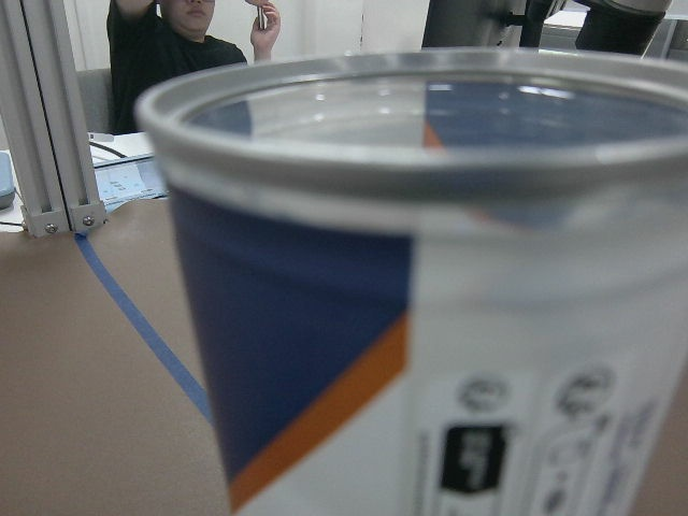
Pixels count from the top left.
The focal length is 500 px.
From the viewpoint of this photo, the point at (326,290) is 9.6 cm away.
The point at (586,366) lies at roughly 11.9 cm from the camera.
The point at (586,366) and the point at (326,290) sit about 6.9 cm from each other.
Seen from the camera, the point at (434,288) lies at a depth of 9.4 cm.
